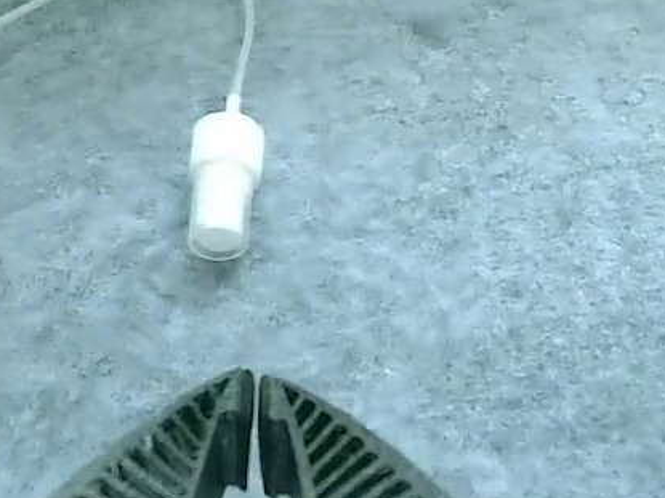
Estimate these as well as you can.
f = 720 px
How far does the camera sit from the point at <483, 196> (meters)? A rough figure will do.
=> Estimated at 0.23 meters.
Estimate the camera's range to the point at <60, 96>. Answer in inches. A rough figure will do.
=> Around 10 inches.
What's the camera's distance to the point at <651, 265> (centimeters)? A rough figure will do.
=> 21 centimeters from the camera.
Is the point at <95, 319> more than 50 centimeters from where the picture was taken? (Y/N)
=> N
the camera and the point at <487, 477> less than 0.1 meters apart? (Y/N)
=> N
